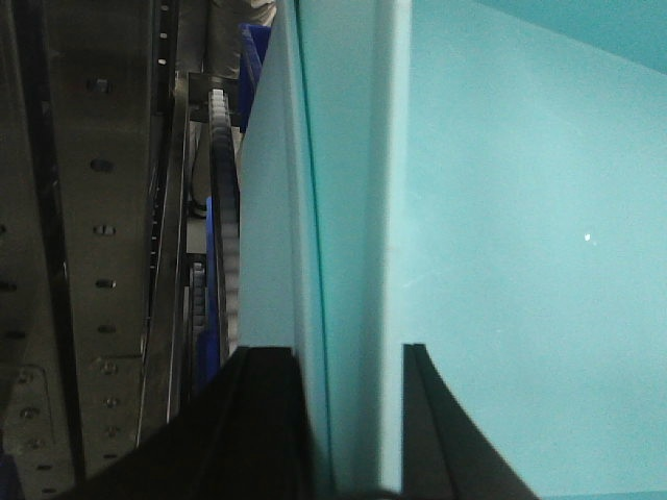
[INFO] estimated 3D distance, the thin pale teal bin wall at (344,208) to the point at (115,44): 7.2 inches
[INFO] depth separation the thin pale teal bin wall at (344,208) to the point at (115,44): 5.2 inches
[INFO] the point at (535,55) vs the point at (371,330) depth delta: 5.8 inches
[INFO] distance between the point at (439,17) and the point at (371,330): 6.6 inches
